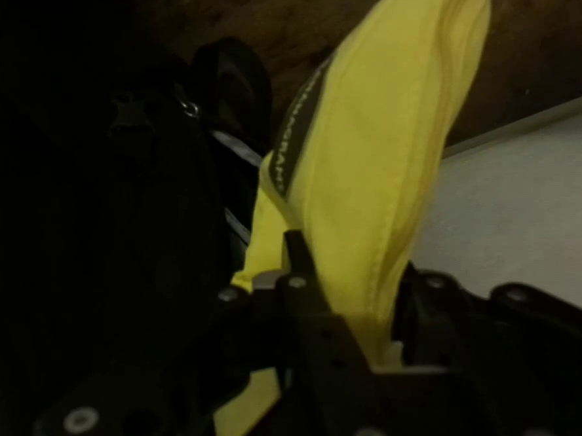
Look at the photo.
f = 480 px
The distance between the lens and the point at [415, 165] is 14.0 cm.
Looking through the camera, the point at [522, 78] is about 39.6 cm away.
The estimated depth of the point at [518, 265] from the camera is 35.2 cm.
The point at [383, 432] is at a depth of 7.1 cm.
